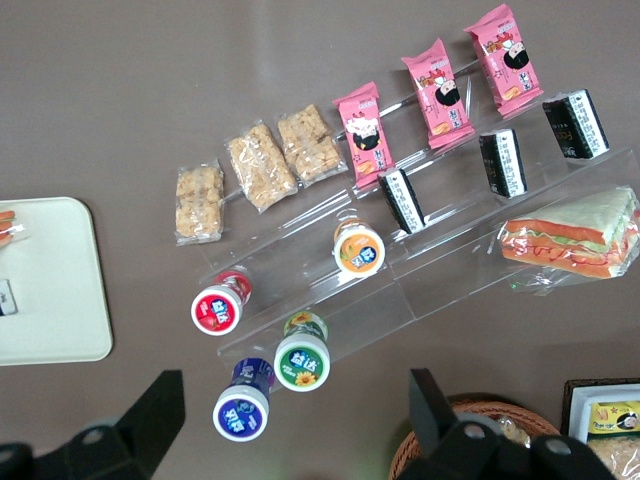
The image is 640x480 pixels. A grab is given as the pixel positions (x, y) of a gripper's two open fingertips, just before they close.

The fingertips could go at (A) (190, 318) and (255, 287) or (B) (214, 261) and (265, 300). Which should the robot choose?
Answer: A

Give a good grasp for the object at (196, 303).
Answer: [[197, 283], [249, 321]]

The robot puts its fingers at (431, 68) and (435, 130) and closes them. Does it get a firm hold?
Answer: No

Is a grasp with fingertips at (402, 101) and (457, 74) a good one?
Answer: Yes

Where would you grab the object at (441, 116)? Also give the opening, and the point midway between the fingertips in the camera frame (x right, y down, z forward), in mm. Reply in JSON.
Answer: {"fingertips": [[406, 113], [460, 86]], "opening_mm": 78, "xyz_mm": [144, -186, 507]}

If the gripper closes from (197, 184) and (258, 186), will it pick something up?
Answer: No

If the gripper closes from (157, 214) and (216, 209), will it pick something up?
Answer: No

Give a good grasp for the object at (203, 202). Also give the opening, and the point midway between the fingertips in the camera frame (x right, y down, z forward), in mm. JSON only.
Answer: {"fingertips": [[173, 205], [230, 200]], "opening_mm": 83, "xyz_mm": [-176, -54, 554]}

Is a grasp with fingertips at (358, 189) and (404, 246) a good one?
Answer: No

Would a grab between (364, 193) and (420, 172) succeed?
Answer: Yes

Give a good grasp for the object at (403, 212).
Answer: [[379, 208], [419, 190]]

